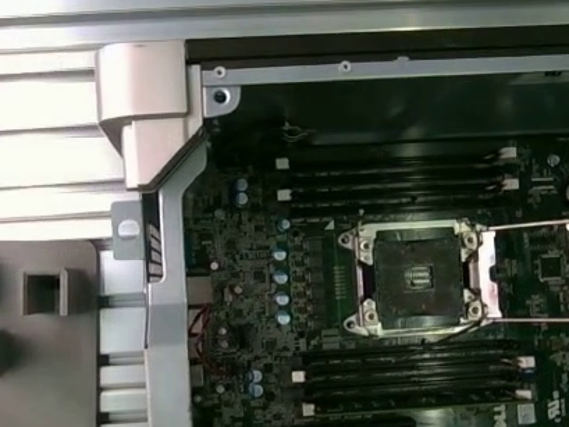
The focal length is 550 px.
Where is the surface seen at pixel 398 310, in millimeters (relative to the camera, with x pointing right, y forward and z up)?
(74, 370, -64)

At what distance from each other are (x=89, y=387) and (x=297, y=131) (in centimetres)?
21.6

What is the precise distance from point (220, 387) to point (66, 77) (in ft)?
0.78

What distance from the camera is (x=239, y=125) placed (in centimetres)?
31.3

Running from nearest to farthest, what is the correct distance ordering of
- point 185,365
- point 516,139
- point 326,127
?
point 185,365, point 326,127, point 516,139

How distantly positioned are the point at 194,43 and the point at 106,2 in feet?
0.69

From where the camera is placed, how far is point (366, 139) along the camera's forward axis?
378mm

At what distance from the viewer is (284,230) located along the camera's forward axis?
0.37 m

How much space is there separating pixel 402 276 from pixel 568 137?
0.492 ft

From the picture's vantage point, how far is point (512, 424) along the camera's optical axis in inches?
14.73

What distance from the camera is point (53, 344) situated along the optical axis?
0.35 metres

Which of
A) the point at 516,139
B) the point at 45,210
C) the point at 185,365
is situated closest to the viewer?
the point at 185,365

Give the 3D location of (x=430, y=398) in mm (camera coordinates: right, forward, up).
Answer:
(95, 364, -121)

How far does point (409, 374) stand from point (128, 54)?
267 mm

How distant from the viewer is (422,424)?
0.36m

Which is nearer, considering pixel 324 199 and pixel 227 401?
pixel 227 401

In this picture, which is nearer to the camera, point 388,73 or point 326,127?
point 388,73

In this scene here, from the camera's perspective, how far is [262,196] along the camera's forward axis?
367 millimetres

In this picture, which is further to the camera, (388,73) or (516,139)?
(516,139)

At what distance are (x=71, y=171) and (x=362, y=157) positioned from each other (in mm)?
198

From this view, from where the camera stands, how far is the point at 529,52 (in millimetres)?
239

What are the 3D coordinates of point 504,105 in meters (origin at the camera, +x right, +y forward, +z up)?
(0.116, 0.316, 0.057)

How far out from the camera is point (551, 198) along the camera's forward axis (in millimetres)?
397
